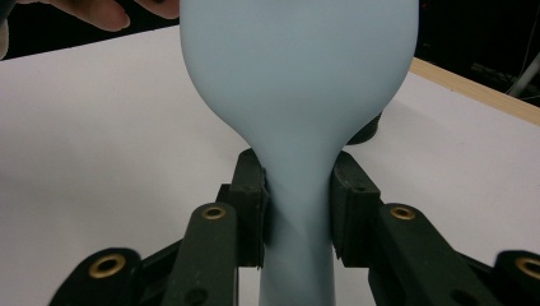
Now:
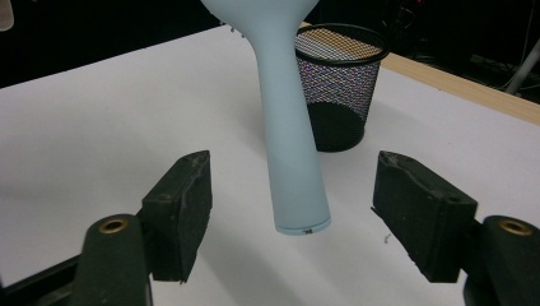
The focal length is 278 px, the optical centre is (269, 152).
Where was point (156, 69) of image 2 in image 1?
[164, 52]
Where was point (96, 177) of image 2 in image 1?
[103, 156]
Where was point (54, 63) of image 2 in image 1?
[56, 40]
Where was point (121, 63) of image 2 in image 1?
[129, 43]
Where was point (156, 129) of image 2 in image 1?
[165, 111]
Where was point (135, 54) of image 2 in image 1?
[143, 35]
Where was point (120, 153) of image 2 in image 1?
[128, 133]
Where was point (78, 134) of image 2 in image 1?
[84, 112]
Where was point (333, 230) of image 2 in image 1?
hidden
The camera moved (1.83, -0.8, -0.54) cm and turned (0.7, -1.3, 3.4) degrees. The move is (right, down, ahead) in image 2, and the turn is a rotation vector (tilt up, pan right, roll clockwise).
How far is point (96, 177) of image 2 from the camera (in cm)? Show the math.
In image 1: (103, 156)
Lens distortion: small
Corrected for the turn = (103, 156) rotated by (-0.7, 1.3, -3.4) degrees = (112, 169)
Parallax in x = 112 − 96 = 16 px
Pixels from centre = 112 − 269 = -157 px
Depth = (focal length × move right − pixels from centre × move ahead) / parallax = (278 × 1.83 − (-157) × (-0.54)) / 16 = (508.74 − 84.78) / 16 = 423.96 / 16 = 26.5 cm
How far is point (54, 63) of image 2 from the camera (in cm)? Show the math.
In image 1: (56, 40)
Lens distortion: small
Corrected for the turn = (56, 40) rotated by (-0.7, 1.3, -3.4) degrees = (61, 58)
Parallax in x = 61 − 54 = 7 px, too small to triangulate
Estimated depth ≈ 59.0 cm
